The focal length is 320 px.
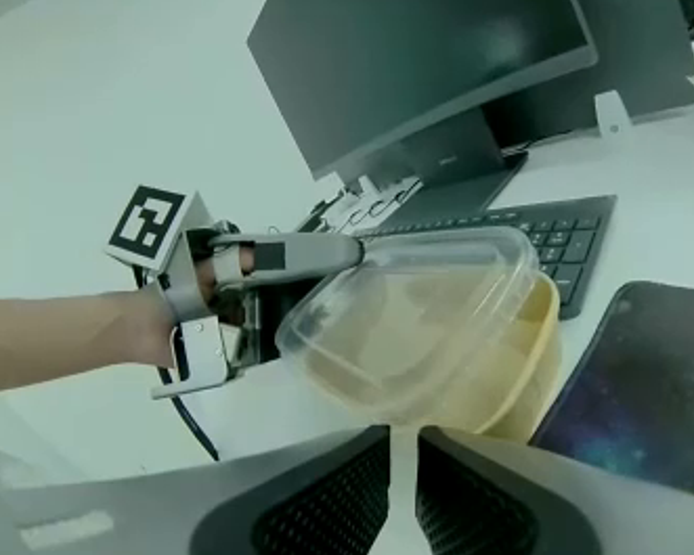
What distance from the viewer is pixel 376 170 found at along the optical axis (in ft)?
2.439

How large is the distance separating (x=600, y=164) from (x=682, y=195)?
12.8cm

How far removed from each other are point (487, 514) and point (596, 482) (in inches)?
1.09

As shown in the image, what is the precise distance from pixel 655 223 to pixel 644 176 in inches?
3.29

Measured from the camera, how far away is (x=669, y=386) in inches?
3.68

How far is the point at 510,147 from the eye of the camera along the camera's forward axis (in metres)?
0.458

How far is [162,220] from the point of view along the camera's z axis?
21.6cm

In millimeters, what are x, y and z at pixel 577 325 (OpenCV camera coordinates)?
(136, 30, 156)

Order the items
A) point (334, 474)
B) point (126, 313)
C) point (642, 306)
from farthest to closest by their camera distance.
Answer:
point (126, 313) > point (642, 306) > point (334, 474)

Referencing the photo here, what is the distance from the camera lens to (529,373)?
0.116 metres

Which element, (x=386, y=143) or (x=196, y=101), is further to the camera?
(x=196, y=101)

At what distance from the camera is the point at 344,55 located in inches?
15.07

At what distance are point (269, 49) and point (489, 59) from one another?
42.3 cm

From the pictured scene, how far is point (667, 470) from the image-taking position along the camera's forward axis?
2.87 inches

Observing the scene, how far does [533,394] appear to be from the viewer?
0.121m

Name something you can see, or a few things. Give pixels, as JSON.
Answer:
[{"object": "tan container", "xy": [418, 325]}]

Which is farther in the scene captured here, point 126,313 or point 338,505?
point 126,313

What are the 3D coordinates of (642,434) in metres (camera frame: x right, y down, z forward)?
(0.123, 0.070, 0.090)
